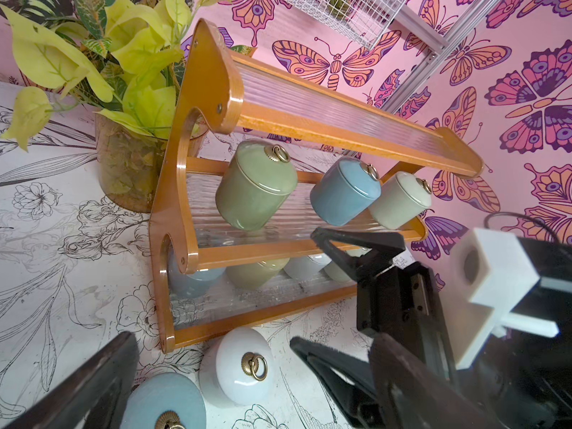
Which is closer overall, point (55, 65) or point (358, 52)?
point (55, 65)

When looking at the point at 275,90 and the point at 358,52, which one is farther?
the point at 358,52

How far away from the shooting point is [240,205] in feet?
0.83

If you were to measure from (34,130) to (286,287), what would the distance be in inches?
16.14

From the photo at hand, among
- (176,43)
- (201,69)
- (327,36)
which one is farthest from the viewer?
(327,36)

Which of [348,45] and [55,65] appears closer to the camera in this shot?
[55,65]

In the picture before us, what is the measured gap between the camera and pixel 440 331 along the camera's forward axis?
189mm

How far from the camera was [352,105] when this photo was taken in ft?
1.00

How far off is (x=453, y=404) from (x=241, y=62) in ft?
0.79

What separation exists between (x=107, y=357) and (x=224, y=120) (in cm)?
13.2

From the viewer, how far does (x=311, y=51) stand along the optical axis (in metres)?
0.62

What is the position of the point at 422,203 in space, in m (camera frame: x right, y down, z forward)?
(0.217, -0.017, 0.422)

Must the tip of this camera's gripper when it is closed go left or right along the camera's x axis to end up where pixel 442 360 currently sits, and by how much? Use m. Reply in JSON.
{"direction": "right", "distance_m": 0.114}

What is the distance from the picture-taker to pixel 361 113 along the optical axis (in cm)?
30.4

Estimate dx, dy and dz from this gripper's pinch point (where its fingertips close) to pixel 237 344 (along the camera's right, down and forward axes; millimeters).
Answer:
(-46, 94, 185)

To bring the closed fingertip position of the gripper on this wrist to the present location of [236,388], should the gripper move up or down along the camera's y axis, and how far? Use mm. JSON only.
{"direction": "down", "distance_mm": 125}

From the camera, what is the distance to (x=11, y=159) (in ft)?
1.02

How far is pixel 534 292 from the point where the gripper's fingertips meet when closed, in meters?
0.14

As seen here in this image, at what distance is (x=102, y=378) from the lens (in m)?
0.07

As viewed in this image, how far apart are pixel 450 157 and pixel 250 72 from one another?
374 mm

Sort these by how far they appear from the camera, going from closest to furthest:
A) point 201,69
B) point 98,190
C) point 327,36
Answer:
point 201,69 < point 98,190 < point 327,36

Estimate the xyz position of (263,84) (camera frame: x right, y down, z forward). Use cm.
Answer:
(-2.1, -10.8, 21.0)

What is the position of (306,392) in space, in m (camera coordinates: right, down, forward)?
(0.029, 0.254, 0.379)

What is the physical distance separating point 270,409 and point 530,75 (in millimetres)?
844

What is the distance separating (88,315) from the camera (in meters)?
0.28

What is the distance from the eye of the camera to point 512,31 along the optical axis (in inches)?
25.18

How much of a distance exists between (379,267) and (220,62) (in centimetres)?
21.4
